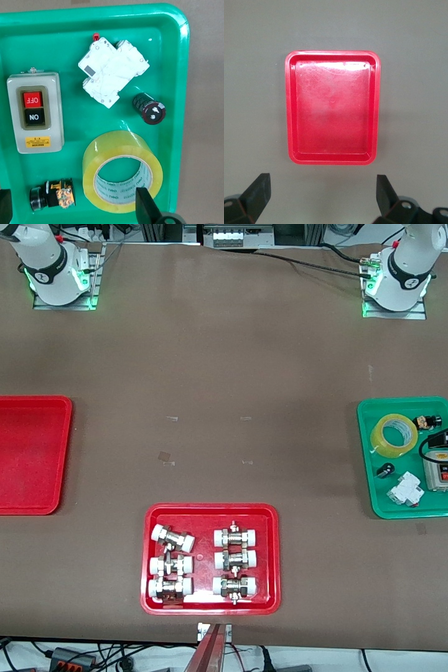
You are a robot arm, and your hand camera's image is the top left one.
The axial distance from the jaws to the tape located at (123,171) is one hundred seventy-two millimetres.
